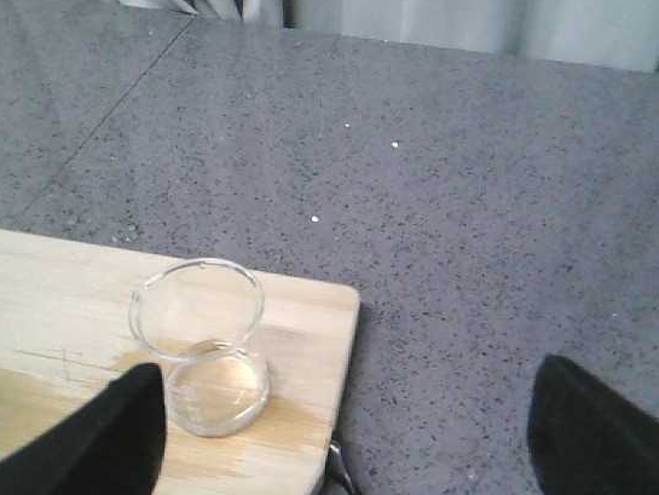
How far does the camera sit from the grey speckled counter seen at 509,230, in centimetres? 37.3
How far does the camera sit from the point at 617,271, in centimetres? 34.9
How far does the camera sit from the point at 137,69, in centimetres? 51.2
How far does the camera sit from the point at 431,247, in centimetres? 36.2
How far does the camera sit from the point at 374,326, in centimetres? 31.8
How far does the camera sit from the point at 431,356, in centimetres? 30.5
